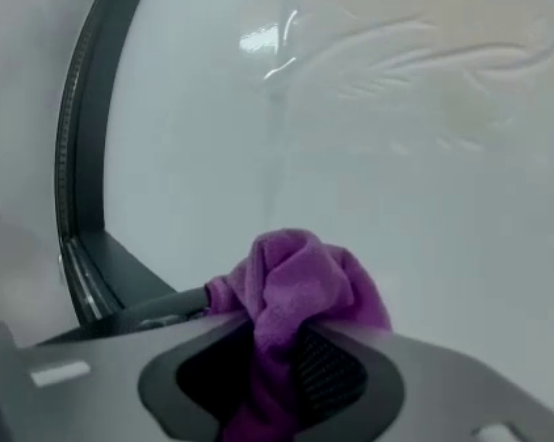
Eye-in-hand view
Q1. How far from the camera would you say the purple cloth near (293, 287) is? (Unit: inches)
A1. 3.5 in

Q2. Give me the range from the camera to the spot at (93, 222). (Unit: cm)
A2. 31.8 cm

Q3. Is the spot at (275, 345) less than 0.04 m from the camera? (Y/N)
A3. N

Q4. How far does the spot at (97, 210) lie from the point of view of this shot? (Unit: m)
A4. 0.320 m

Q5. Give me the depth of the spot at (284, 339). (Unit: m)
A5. 0.084 m

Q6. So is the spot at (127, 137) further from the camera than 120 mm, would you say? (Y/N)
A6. Y

